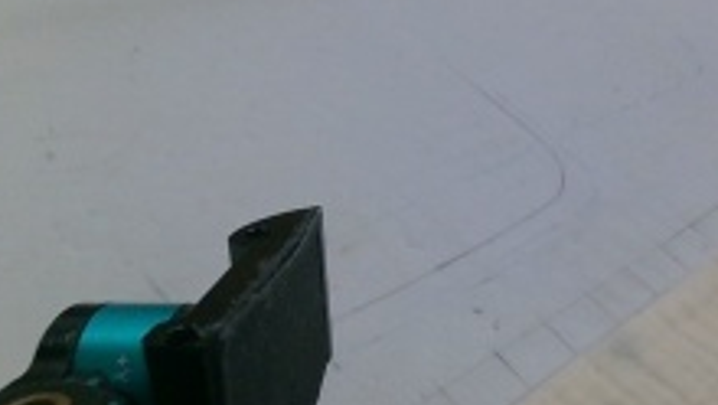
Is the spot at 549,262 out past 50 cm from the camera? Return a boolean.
false
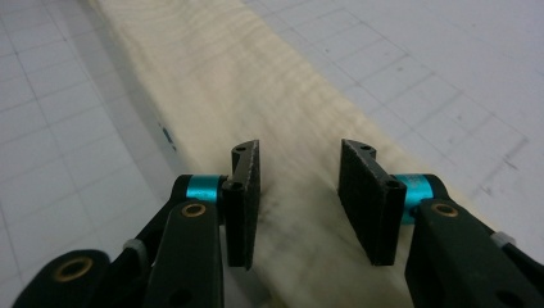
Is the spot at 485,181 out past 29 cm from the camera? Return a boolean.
false
